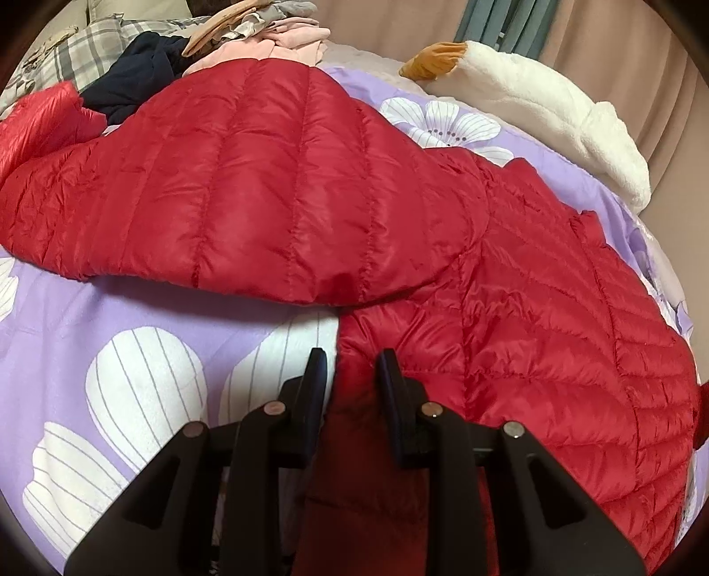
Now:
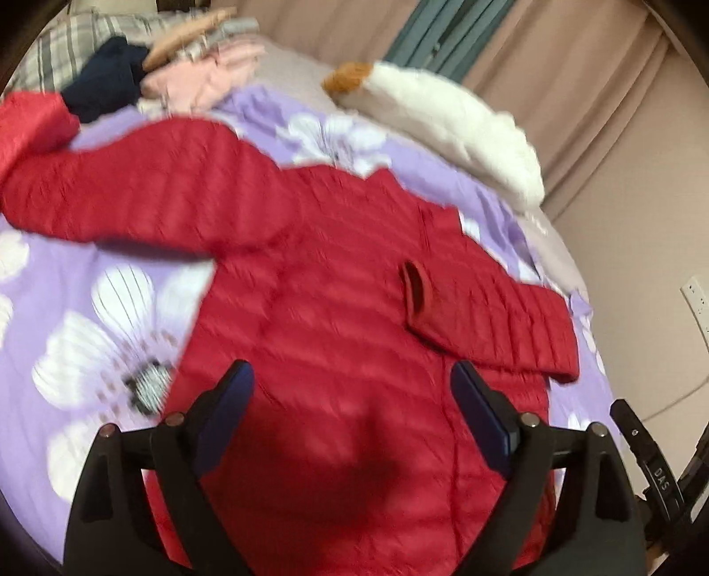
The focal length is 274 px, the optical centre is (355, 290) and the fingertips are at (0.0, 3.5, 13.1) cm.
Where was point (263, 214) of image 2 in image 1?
[423, 221]
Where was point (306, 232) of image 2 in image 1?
[484, 253]
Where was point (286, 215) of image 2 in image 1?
[456, 224]
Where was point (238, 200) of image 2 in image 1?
[375, 190]
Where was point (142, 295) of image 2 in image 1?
[181, 392]
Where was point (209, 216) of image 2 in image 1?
[322, 225]
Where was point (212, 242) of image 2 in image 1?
[333, 283]
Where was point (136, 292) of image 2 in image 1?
[169, 386]
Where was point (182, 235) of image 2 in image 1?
[263, 269]
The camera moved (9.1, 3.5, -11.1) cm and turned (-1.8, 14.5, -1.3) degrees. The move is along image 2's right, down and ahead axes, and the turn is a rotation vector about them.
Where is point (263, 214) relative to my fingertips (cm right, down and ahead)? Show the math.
Same point in image 1: (423, 221)
Lens distortion: too large to triangulate
Depth ≈ 25.4 cm
Right of the camera ≈ -9.1 cm
Down from the camera ≈ -7.6 cm
From the fingertips = (right, down, depth) - fingertips = (-9.1, -7.6, 25.4) - (0.0, 3.5, 13.1) = (-9.1, -11.1, 12.3) cm
Between the fingers? no
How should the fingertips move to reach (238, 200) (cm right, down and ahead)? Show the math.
Same point in image 1: (375, 190)
Lens distortion: too large to triangulate
Depth ≈ 23.8 cm
Right of the camera ≈ -11.3 cm
Down from the camera ≈ -8.8 cm
From the fingertips = (right, down, depth) - fingertips = (-11.3, -8.8, 23.8) - (0.0, 3.5, 13.1) = (-11.3, -12.3, 10.7) cm
Between the fingers? no
